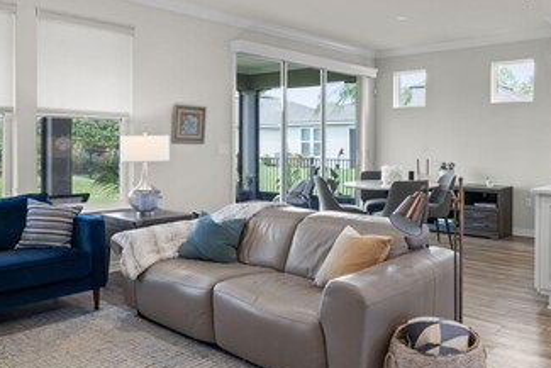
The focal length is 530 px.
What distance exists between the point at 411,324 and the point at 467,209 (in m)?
5.22

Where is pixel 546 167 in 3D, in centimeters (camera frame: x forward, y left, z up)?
(683, -368, 23)

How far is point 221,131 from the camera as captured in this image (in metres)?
6.36

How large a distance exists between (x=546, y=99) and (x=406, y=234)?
15.8ft

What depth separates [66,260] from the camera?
163 inches

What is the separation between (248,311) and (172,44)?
3778mm

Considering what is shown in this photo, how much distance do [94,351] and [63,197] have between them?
1.88 m

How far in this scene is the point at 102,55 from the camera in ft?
17.8

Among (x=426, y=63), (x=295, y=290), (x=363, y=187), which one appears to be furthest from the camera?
(x=426, y=63)

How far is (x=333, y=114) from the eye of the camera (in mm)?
8068

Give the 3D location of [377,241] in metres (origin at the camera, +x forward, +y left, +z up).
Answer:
(2.99, -0.59, -0.33)

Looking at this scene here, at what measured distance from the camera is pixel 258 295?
2994 mm

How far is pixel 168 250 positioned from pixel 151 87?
2344mm

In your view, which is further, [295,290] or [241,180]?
[241,180]

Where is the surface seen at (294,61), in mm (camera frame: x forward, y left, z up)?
(7213, -283, 1624)

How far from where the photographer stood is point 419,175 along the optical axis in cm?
802

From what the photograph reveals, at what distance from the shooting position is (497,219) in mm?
6877

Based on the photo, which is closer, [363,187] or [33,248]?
[33,248]

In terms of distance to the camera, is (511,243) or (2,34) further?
(511,243)

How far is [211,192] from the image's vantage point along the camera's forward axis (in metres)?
6.32

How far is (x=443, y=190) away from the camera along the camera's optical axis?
601 centimetres

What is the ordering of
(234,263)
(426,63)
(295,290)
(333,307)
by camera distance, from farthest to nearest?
(426,63), (234,263), (295,290), (333,307)

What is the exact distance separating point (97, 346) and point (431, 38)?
6018 mm
